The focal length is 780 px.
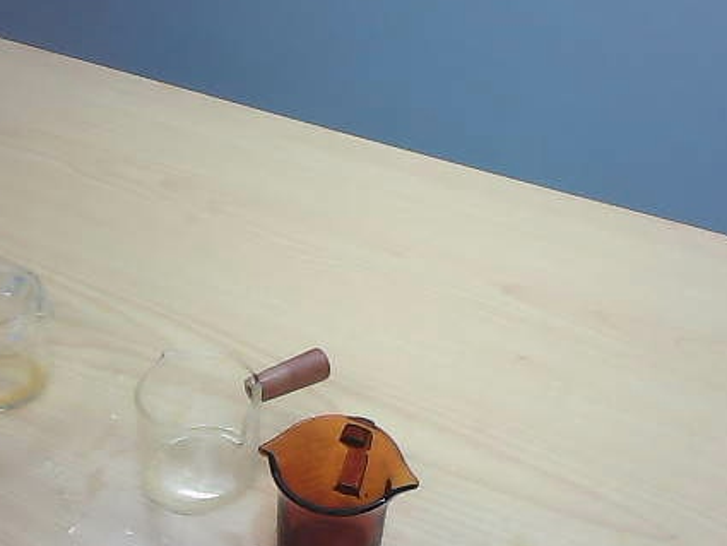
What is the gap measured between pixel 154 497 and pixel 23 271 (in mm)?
228

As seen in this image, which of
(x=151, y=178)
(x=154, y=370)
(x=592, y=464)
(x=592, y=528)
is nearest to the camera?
(x=592, y=528)

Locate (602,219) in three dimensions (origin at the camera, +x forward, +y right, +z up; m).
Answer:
(0.695, 0.215, 0.048)

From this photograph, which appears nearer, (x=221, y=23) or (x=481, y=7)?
(x=481, y=7)

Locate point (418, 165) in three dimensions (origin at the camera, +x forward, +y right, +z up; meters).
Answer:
(0.754, 0.053, 0.104)

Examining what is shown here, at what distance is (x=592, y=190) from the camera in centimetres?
72.4

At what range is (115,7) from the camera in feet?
2.779

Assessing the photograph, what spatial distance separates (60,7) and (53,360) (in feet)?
1.795

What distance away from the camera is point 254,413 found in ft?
1.463

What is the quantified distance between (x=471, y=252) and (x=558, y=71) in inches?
7.47

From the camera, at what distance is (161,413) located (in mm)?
441

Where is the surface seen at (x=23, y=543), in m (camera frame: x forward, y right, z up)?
(0.362, -0.157, -0.125)

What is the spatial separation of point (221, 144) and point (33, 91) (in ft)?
0.694

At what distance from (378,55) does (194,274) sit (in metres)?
0.311

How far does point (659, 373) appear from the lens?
0.515 meters

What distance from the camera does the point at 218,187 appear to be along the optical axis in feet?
2.215

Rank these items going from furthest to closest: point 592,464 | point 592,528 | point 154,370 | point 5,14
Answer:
point 5,14, point 154,370, point 592,464, point 592,528

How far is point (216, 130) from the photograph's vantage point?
0.771 m

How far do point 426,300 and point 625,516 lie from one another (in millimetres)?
212

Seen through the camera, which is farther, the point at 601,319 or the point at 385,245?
the point at 385,245

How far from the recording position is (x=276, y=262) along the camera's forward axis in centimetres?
58.4

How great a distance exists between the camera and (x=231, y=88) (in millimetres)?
835

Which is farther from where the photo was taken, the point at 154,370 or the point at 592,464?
the point at 154,370
